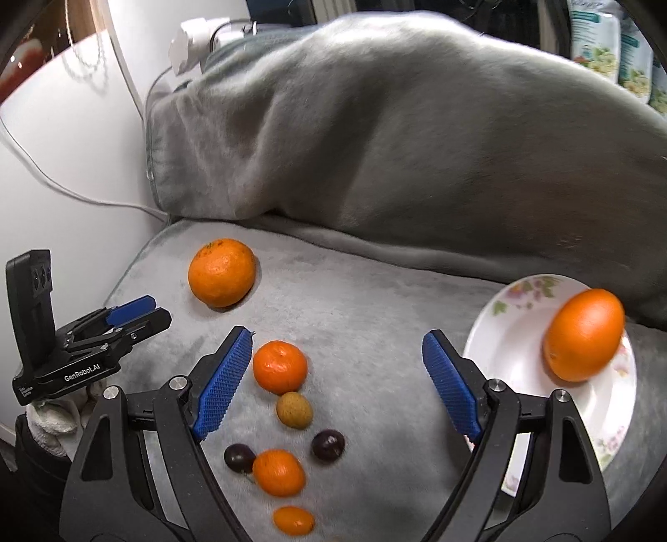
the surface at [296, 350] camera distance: 18.0cm
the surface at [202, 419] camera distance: 6.0cm
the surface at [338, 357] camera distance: 19.1cm
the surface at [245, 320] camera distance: 22.8cm
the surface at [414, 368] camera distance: 17.4cm
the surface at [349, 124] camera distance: 16.5cm
